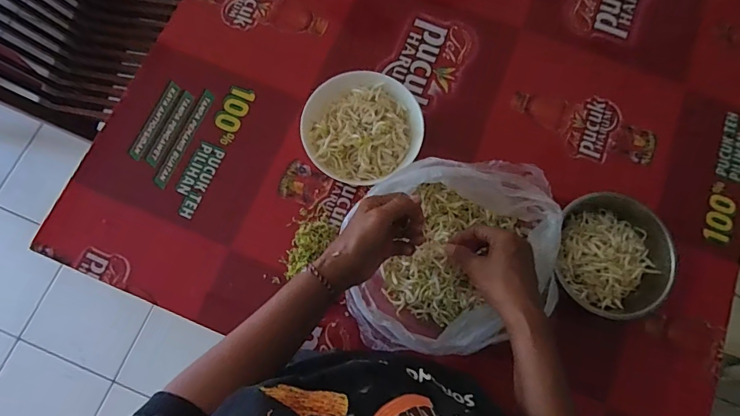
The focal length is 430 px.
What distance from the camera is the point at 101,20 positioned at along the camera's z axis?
1021mm

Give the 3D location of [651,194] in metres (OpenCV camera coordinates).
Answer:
(0.358, -0.017, 0.543)

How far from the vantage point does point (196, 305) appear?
50.4 centimetres

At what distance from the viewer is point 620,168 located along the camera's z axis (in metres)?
0.56

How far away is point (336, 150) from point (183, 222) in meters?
0.21

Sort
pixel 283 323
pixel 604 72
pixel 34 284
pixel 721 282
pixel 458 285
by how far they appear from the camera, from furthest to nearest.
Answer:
1. pixel 34 284
2. pixel 604 72
3. pixel 721 282
4. pixel 458 285
5. pixel 283 323

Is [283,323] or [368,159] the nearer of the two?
[283,323]

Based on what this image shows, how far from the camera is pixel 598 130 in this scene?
57.1 centimetres

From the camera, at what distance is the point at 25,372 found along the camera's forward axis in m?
1.29

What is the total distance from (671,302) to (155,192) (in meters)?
0.65

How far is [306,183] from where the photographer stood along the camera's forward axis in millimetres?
542

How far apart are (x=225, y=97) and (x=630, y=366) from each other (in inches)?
23.83

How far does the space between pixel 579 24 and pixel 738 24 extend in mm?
233

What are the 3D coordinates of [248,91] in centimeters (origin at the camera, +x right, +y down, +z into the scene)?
(-16.3, -15.6, 57.1)

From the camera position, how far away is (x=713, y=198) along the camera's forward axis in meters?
0.55

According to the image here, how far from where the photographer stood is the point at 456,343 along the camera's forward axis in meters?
0.42

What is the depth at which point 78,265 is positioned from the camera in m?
0.51

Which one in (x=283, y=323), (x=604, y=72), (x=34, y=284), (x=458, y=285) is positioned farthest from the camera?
(x=34, y=284)

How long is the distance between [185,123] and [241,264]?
0.20 m

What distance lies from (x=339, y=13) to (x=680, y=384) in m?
0.64

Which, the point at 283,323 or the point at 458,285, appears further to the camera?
the point at 458,285

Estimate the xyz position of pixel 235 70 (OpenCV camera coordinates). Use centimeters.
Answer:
(-18.1, -18.6, 57.7)

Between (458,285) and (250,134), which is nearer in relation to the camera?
(458,285)
